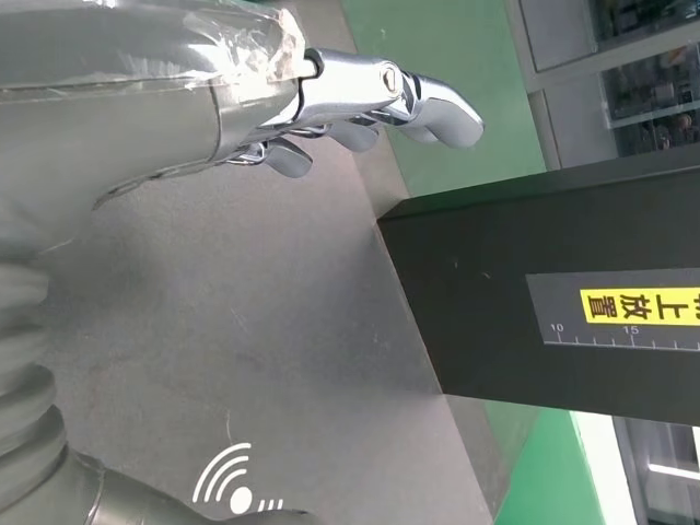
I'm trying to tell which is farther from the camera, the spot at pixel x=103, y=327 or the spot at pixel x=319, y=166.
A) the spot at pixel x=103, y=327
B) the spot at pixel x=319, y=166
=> B
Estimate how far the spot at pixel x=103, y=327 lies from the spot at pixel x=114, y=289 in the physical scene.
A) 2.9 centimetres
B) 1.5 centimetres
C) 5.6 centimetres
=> B
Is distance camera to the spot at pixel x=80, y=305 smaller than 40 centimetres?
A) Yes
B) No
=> A
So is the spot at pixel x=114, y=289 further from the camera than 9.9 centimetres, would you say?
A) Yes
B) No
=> A
